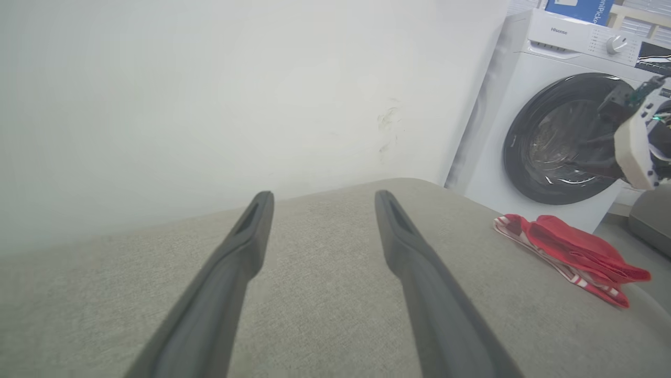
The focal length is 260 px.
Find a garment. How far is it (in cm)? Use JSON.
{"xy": [571, 251], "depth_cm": 34.0}
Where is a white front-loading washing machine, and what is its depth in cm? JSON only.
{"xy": [566, 120], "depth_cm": 89.1}
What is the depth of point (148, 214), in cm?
43.7
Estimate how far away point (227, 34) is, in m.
0.414
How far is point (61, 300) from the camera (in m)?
0.194
